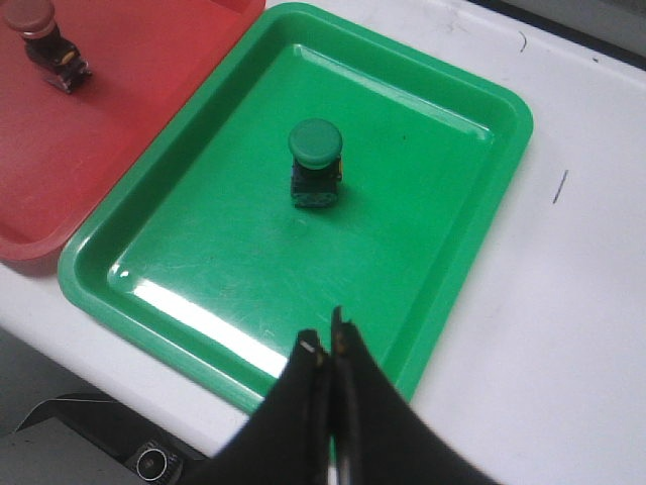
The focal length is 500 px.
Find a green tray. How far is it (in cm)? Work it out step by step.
Position in the image: (198, 262)
Endpoints: (150, 146), (459, 288)
Span in the image = √((459 - 150)² + (288 - 146)²) = 340 px
Real span ≈ 25.5 cm
Depth = focal length × real span / span in the image = 500 × 25.5 / 340 = 37.5 cm
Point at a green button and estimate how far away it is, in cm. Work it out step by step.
Position in the image: (315, 138)
Endpoints: (300, 122), (331, 162)
Span in the image = √((331 - 300)² + (162 - 122)²) = 51 px
Real span ≈ 3.7 cm
Depth = focal length × real span / span in the image = 500 × 3.7 / 51 = 36.3 cm
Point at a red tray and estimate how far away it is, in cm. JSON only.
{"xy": [68, 146], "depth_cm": 41.2}
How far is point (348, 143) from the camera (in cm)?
42.8
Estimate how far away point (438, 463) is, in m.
0.06
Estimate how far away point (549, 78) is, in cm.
47.3
